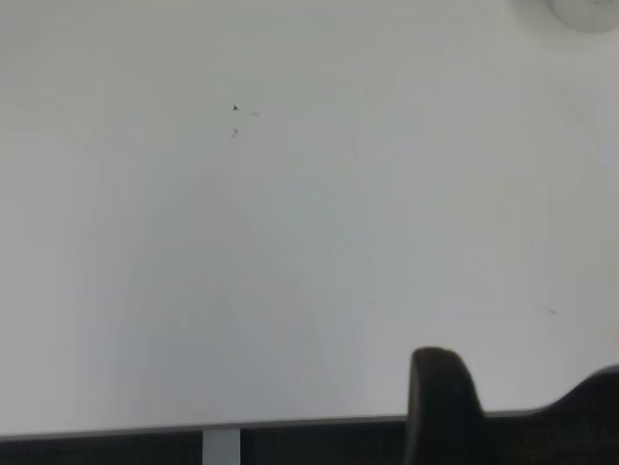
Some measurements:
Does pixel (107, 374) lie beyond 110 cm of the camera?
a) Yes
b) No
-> b
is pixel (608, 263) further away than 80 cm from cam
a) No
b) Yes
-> a
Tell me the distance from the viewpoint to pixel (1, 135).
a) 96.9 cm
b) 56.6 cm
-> b
